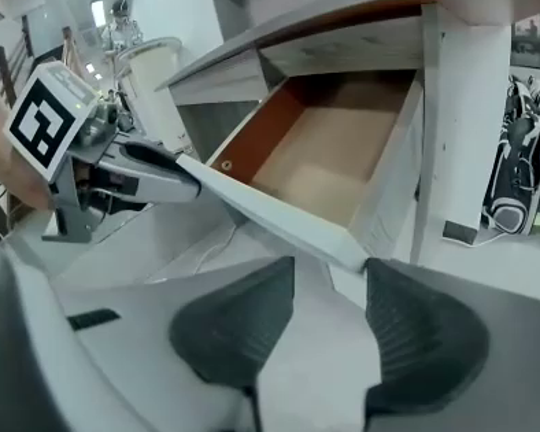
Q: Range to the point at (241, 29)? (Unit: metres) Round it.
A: It's 0.68 metres away.
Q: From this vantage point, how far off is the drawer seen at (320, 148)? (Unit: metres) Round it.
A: 0.22 metres from the camera.
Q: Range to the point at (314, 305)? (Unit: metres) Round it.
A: Maybe 0.64 metres.
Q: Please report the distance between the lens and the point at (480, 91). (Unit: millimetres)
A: Approximately 237 millimetres.
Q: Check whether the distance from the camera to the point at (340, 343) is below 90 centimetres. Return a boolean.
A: true
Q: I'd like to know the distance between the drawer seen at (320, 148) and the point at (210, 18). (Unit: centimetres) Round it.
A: Around 127 centimetres.
